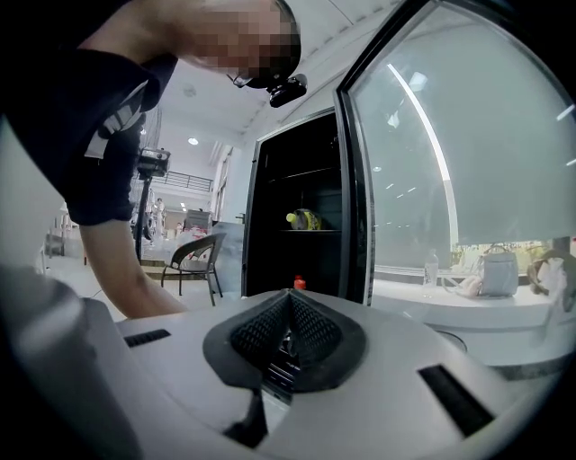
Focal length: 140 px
Along the viewing direction, how far away is the spot at pixel (288, 310)?
0.3 ft.
What's the straight distance from the spot at pixel (265, 119) over to the spot at pixel (324, 207)?
8.1 ft.
Work out how far the spot at pixel (240, 260) is from the spot at pixel (230, 286).
1.1 ft.
